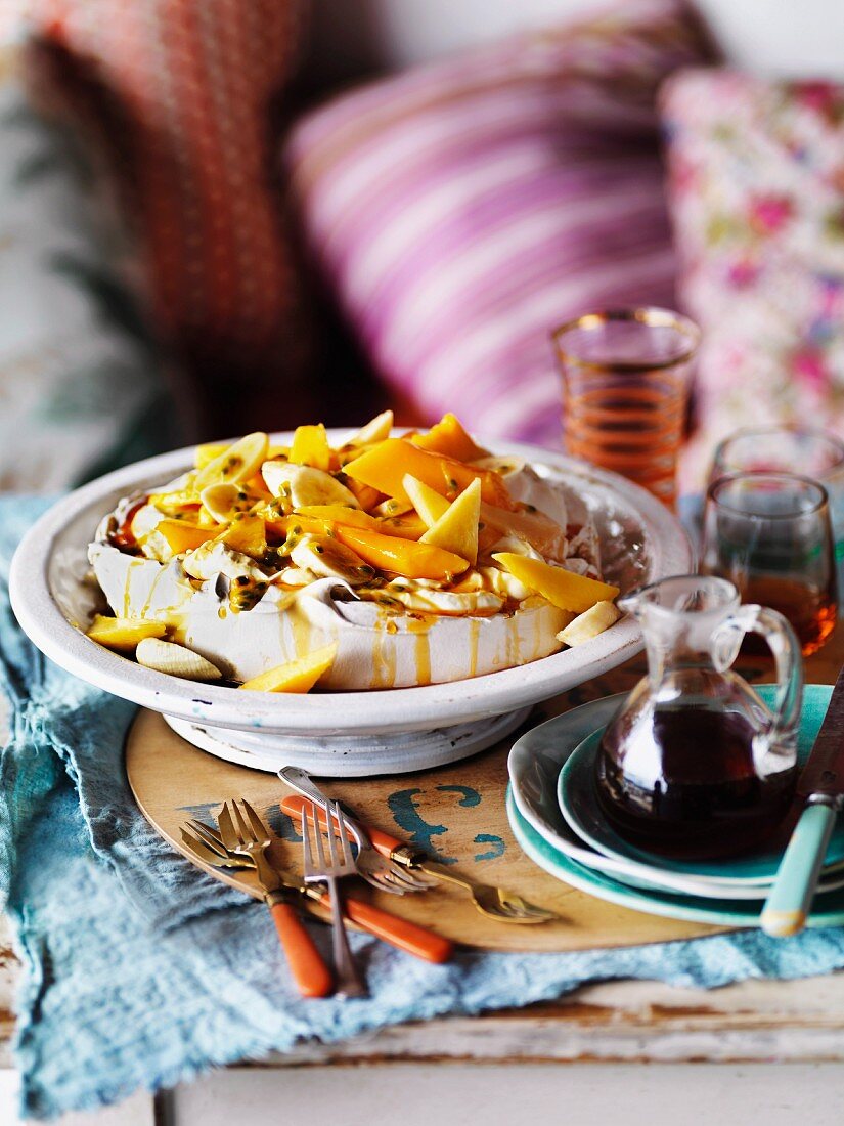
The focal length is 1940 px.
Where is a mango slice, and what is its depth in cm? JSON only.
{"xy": [426, 470], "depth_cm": 97.4}
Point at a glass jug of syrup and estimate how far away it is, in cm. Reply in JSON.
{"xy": [700, 727], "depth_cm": 84.1}
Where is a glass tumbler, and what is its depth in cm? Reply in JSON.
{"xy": [628, 391], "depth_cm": 118.7}
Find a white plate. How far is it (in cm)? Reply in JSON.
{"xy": [330, 713], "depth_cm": 88.7}
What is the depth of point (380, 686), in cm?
92.3
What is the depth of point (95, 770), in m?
0.969
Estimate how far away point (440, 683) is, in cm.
92.3
